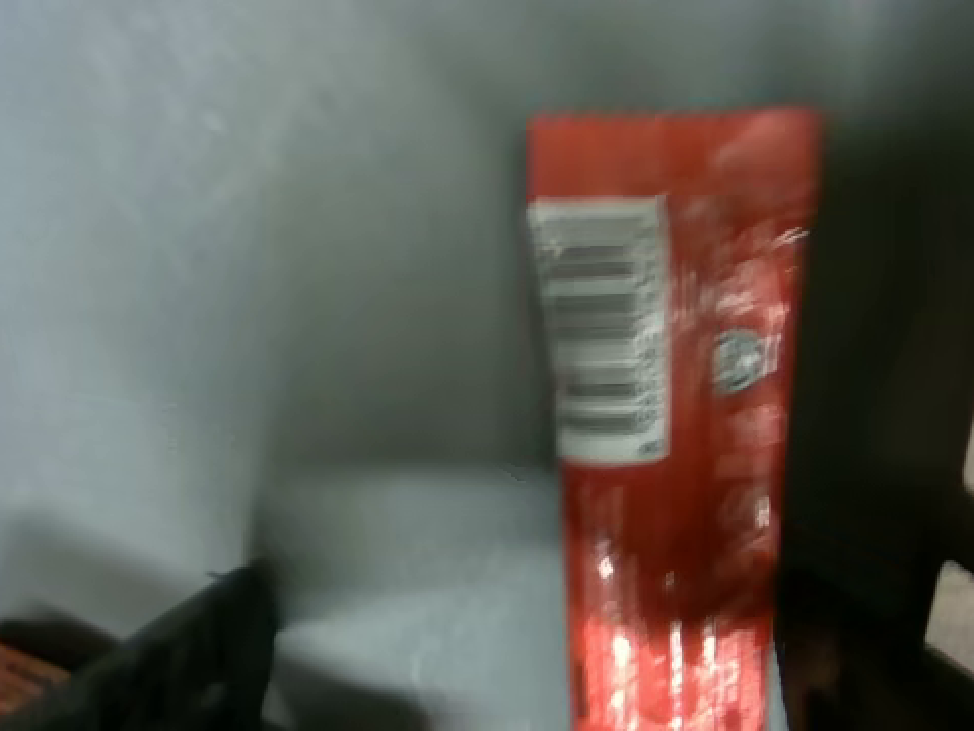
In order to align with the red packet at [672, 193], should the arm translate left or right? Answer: Right for the red packet at [672, 193].
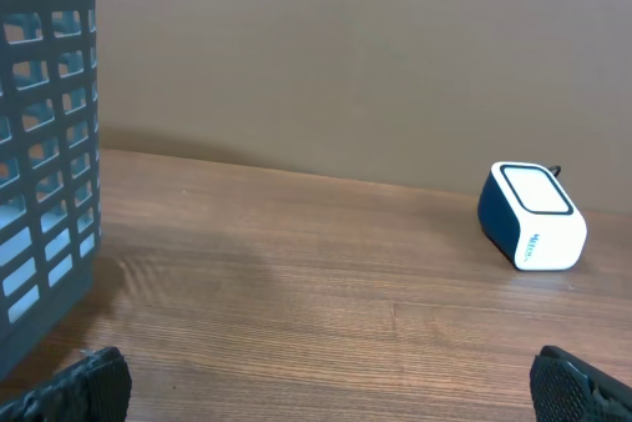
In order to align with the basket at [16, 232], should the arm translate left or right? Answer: Left for the basket at [16, 232].
